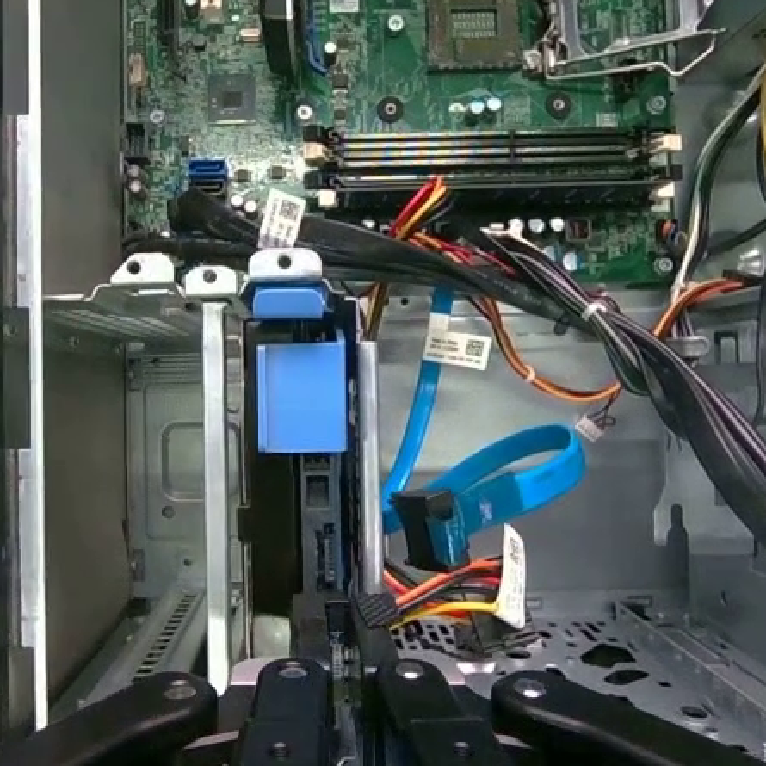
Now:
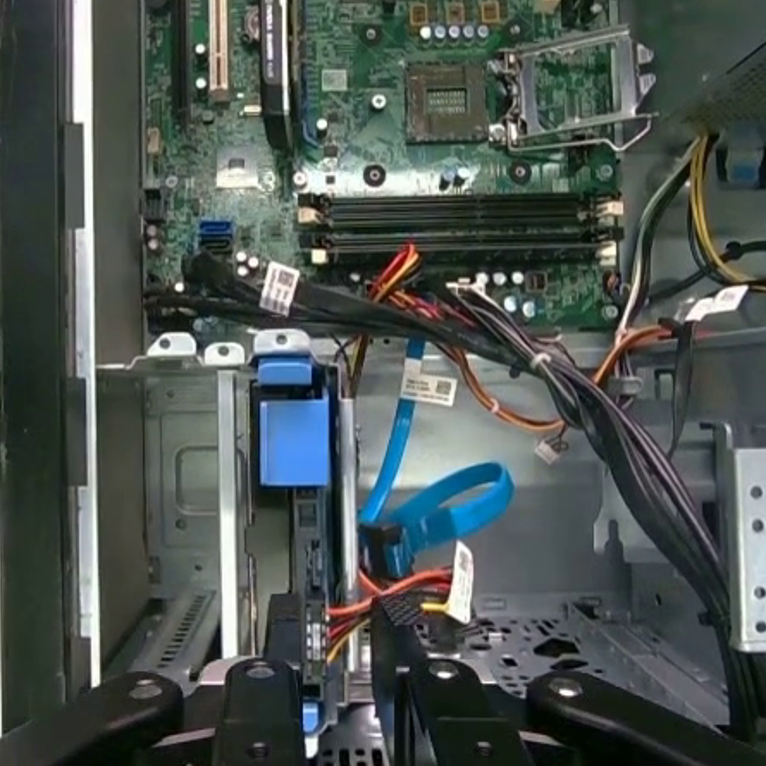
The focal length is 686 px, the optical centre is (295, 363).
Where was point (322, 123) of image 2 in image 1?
[331, 46]
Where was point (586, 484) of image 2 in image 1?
[632, 467]
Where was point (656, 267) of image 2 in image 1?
[715, 216]
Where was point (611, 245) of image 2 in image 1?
[669, 184]
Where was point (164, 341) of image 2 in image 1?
[133, 265]
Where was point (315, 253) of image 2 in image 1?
[323, 195]
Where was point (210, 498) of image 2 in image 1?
[200, 482]
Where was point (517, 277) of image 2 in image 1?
[556, 224]
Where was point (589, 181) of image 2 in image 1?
[639, 115]
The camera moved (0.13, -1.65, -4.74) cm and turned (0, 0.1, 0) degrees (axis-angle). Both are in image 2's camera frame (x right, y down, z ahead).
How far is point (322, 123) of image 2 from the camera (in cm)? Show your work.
Match in image 1: (331, 46)
Lens distortion: small
With the camera's turn undone = (331, 46) rotated by (0, -0.1, 0) degrees = (330, 46)
Disparity in y = 46 − 123 = -77 px
Pixels from centre = 46 − 363 = -317 px
Depth = (focal length × move down − pixels from centre × move ahead) ÷ disparity = (686 × (-1.65) − (-317) × (-4.74)) ÷ (-77) = (-1131.9 − 1502.58) ÷ (-77) = -2634.48 ÷ (-77) = 34.2 cm
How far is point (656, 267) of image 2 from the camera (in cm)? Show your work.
Match in image 1: (715, 216)
Lens distortion: small
With the camera's turn undone = (715, 216) rotated by (0, -0.1, 0) degrees = (713, 216)
Disparity in x = 713 − 656 = 57 px
Pixels from centre = 713 − 295 = 418 px
Depth = (focal length × move right − pixels from centre × move ahead) ÷ disparity = (686 × 0.13 − 418 × (-4.74)) ÷ 57 = (89.18 − (-1981.32)) ÷ 57 = 2070.5 ÷ 57 = 36.3 cm
